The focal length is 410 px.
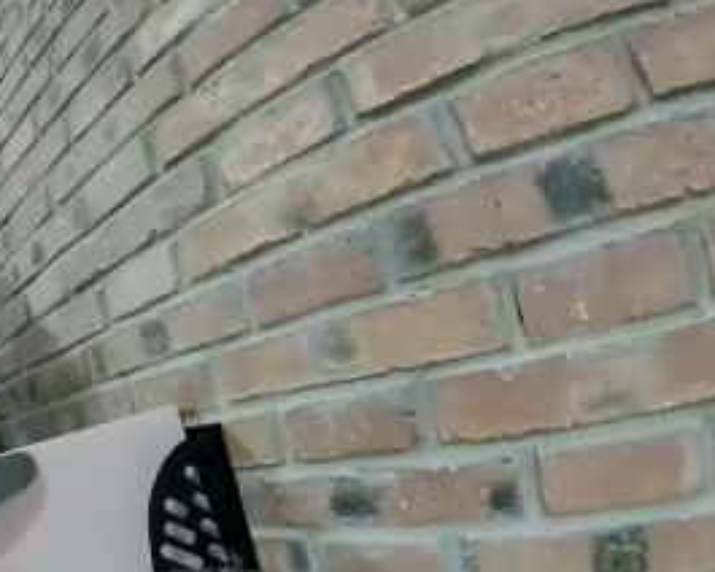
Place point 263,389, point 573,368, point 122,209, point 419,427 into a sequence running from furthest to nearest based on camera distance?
point 122,209, point 263,389, point 419,427, point 573,368

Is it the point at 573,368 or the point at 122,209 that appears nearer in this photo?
the point at 573,368

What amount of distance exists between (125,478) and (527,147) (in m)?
0.365

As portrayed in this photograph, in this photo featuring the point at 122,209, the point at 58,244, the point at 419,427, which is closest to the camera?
the point at 419,427

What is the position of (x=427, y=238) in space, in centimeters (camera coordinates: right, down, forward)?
(4.6, -3.1, 28.4)

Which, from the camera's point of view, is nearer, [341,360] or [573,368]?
[573,368]

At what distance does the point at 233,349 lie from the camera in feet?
1.094

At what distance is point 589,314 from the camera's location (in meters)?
0.252

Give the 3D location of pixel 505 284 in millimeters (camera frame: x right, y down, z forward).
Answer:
(93, -2, 269)

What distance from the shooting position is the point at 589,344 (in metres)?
0.252

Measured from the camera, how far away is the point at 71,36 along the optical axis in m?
0.410

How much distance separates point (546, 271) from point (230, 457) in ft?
0.947

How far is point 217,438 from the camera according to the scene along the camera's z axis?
0.328m

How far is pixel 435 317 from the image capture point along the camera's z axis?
28.2cm

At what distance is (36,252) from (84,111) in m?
0.199

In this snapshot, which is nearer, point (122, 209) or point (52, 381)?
point (122, 209)

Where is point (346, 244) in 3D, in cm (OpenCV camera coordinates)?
(-0.7, -3.0, 30.2)

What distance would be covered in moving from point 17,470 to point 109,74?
1.377 feet

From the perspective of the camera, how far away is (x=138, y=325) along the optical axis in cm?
37.2

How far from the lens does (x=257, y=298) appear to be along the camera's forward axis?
32.6 cm

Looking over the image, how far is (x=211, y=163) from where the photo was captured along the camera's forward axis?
0.340 m

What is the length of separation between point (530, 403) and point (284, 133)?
0.846ft

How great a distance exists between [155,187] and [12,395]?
0.452 m
